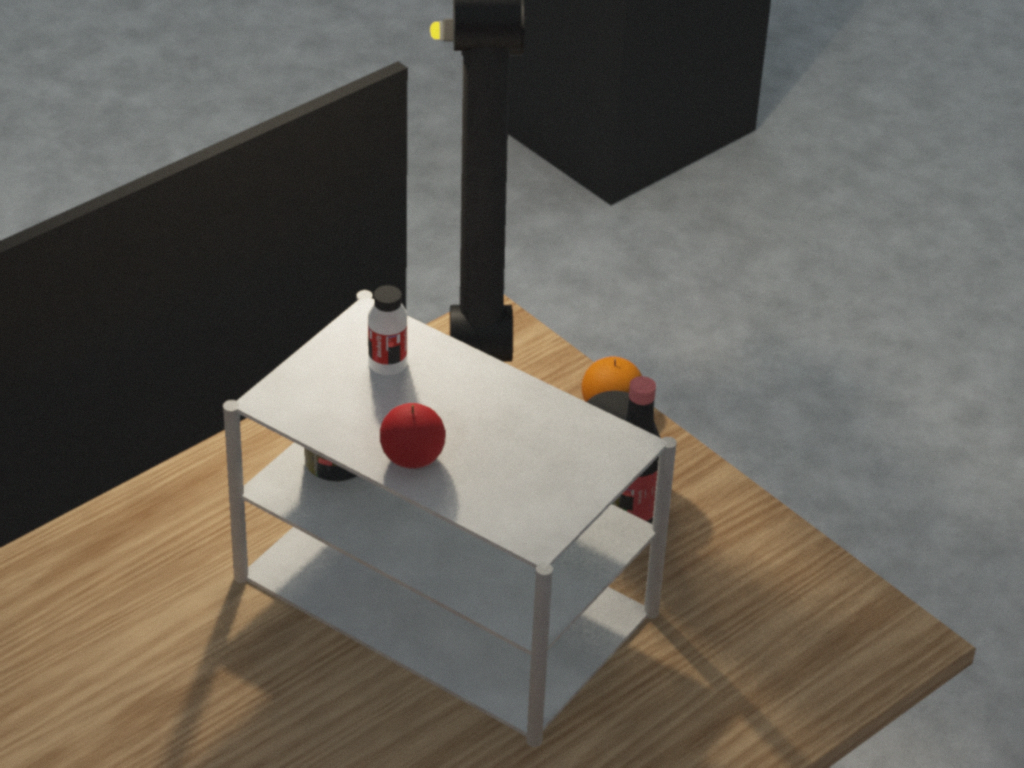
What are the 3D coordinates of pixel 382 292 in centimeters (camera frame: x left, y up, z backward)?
(14.2, 10.0, -267.0)

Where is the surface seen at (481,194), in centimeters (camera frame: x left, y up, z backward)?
(3.5, 21.8, -281.7)

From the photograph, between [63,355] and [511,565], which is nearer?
[511,565]

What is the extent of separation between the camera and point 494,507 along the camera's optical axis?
2564 mm

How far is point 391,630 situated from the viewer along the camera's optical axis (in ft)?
9.13

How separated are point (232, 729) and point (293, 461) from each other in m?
0.32

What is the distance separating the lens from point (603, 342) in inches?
162.96

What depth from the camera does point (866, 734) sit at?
272.0cm

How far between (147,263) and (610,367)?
598 mm

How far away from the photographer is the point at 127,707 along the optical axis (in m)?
2.69

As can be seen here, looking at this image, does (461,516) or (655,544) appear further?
(655,544)

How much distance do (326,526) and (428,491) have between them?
190mm

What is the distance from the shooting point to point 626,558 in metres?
2.70

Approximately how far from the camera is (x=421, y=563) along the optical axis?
2.68 m

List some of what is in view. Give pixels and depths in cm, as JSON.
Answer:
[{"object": "bottle", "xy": [387, 332], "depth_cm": 267.6}]

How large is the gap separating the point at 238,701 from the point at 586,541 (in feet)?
1.39

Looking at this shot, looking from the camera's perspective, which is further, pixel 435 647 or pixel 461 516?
pixel 435 647

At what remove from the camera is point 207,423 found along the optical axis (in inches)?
131.01
